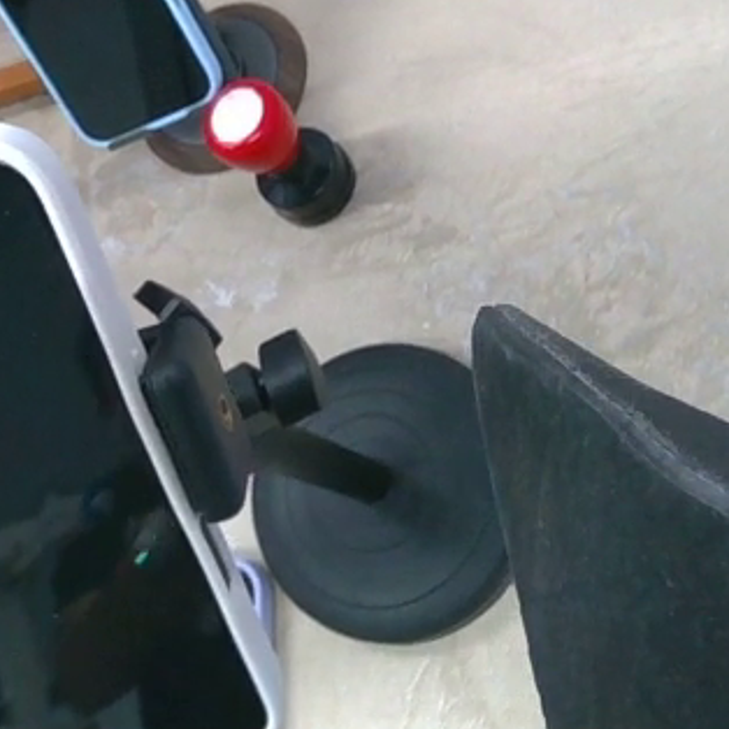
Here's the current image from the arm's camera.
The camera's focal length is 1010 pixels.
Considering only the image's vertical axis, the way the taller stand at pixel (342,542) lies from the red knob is down.
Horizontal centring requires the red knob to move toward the right.
